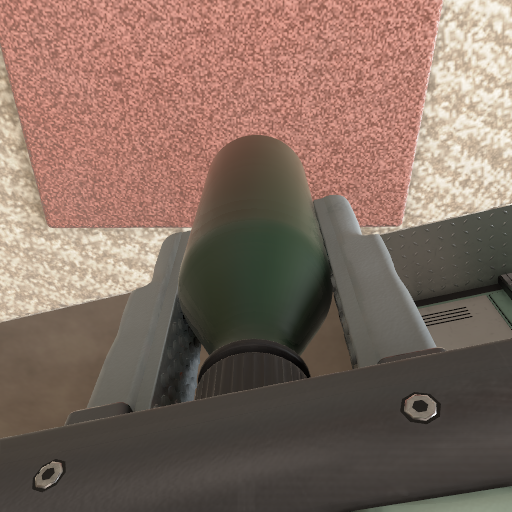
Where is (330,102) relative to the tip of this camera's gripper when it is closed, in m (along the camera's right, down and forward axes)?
(0.051, -0.102, 0.170)

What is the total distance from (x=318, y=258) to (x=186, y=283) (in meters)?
0.032

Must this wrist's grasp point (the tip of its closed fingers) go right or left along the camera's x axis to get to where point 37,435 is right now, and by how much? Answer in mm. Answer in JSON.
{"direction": "left", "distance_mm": 34}

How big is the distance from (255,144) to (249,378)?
10.8cm

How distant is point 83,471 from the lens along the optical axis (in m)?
0.062

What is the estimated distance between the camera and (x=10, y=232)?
0.385m

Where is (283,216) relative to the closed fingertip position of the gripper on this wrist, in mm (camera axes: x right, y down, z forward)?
(6, -5, -39)

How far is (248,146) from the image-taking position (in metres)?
0.164

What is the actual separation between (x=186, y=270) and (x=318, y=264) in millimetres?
31

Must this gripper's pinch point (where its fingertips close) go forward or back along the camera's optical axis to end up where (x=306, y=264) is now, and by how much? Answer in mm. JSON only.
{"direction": "back", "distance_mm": 47}

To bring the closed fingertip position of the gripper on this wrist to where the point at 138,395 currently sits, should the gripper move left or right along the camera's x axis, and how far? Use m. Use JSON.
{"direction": "left", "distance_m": 0.024}

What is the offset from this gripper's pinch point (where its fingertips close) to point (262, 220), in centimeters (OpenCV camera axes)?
(0.0, -0.3, -4.4)

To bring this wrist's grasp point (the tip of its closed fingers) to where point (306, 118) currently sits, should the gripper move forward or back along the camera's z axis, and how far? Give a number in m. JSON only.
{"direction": "forward", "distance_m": 0.176}

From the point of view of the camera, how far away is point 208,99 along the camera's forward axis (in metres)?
0.321

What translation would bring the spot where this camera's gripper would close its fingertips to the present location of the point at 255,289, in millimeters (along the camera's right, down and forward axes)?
(-1, 12, -56)

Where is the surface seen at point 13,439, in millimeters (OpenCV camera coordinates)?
(-37, 28, 71)

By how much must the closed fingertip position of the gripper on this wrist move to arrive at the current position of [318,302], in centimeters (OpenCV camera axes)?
(1.3, 1.6, -4.6)

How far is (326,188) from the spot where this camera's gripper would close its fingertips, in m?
0.216

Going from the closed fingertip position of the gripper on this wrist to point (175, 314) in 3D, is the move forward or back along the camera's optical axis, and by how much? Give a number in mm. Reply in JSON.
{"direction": "back", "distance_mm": 38}

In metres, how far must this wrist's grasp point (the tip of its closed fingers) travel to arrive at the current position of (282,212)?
0.038
